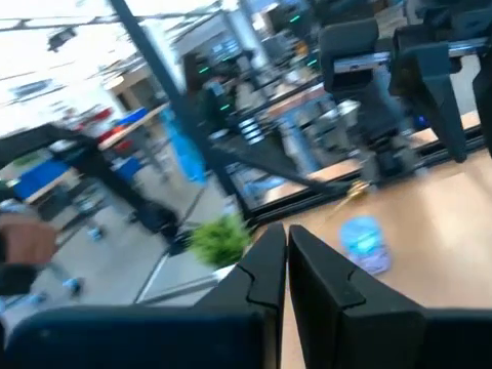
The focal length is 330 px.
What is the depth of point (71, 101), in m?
4.524
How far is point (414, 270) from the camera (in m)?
0.498
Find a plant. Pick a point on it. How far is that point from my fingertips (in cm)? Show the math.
Where the fingertips would meet: pixel (290, 239), depth ≈ 10.9 cm
Plant: pixel (219, 240), depth ≈ 61.3 cm
Ahead = object depth - fingertip depth = 61.3 - 10.9 = 50.4 cm
Right of the fingertips ≈ -8.0 cm
Down from the fingertips ≈ 8.8 cm
Total distance = √(ahead² + right² + down²) = √(50.4² + (-8.0)² + 8.8²) = 51.8 cm
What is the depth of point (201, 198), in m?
3.774
